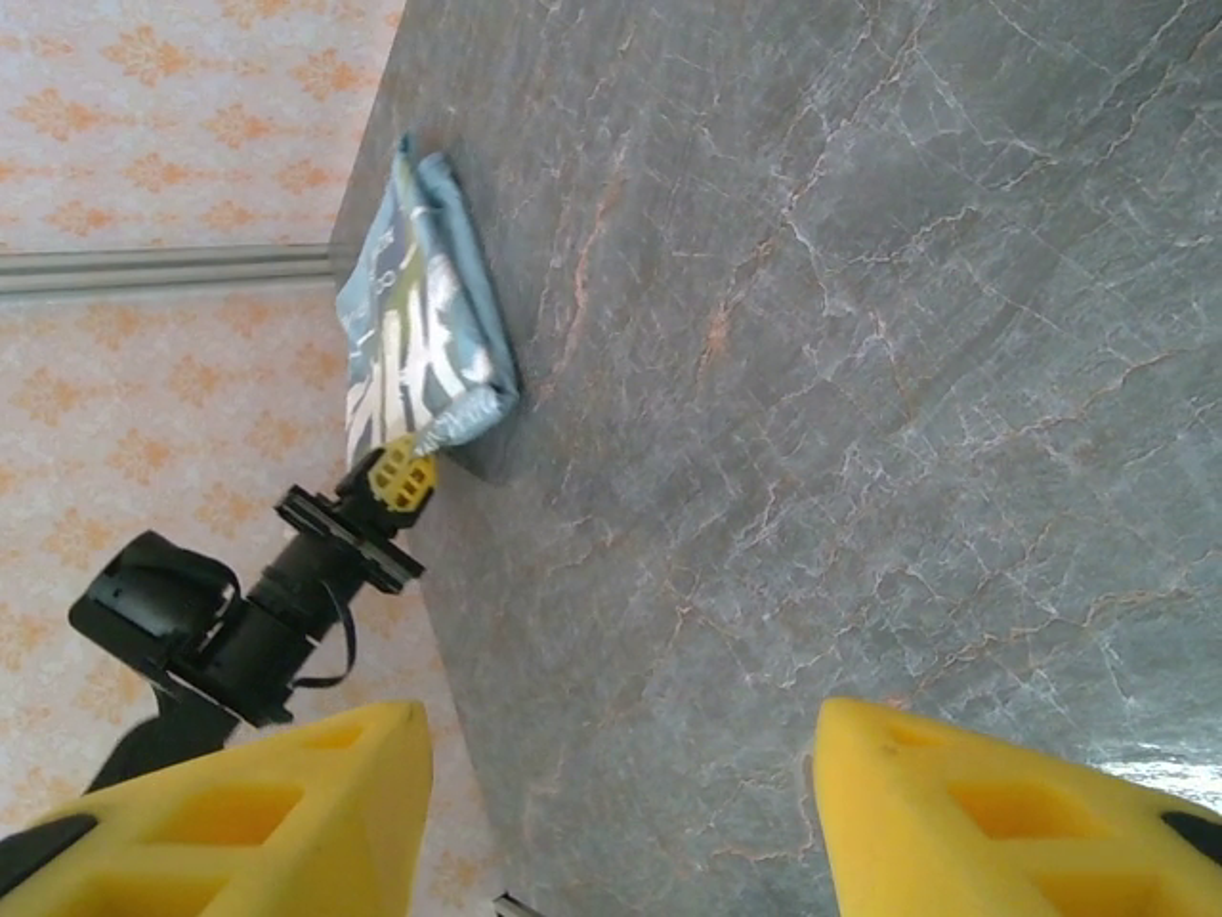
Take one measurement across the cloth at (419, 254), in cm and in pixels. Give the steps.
Real span ~ 24.0 cm
Edge pixels: (411, 139), (435, 450)
Apparent span = sqrt((435 - 411)**2 + (450 - 139)**2) = 312 px
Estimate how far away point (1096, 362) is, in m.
0.204
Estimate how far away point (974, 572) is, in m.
0.248
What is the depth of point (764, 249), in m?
0.296
